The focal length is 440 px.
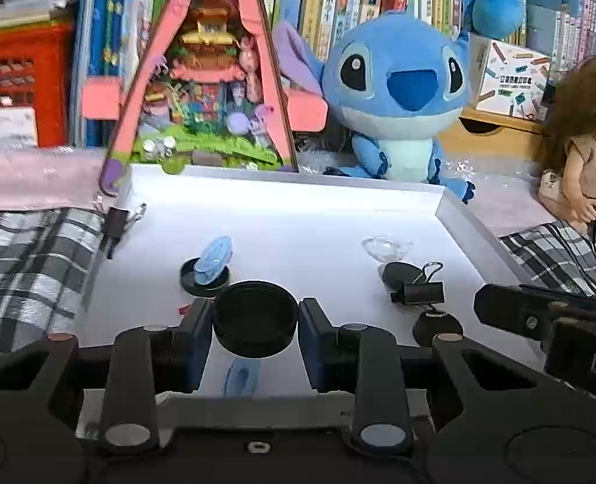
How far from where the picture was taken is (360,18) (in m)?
0.45

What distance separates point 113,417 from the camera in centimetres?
6.3

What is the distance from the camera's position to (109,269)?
10.42 inches

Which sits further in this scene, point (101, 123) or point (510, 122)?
point (510, 122)

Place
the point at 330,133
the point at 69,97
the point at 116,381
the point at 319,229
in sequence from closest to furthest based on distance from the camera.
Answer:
the point at 116,381 → the point at 319,229 → the point at 69,97 → the point at 330,133

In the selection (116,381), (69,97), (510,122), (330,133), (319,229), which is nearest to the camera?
(116,381)

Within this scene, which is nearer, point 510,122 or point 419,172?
point 419,172

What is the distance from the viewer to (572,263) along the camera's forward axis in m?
0.36

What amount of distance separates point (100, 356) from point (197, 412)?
103 mm

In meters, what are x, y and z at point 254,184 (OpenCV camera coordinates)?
(-0.037, -0.048, 0.367)

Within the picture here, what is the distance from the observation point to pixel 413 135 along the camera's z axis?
398 millimetres

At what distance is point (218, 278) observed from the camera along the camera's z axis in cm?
28.4

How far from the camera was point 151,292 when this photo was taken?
0.26m

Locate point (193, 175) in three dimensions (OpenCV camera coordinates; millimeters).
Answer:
(-87, -56, 356)

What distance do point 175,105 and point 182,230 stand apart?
115mm

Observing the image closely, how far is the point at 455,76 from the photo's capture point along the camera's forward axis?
368 millimetres

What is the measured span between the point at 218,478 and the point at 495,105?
580mm

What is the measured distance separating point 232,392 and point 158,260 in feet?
0.39

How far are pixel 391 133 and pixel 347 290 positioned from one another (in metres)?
0.17

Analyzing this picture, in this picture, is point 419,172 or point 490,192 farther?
point 490,192

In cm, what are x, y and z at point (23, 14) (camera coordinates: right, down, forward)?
(-25.1, -20.7, 30.2)

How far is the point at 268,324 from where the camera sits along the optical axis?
0.529ft

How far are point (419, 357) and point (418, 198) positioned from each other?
330 millimetres
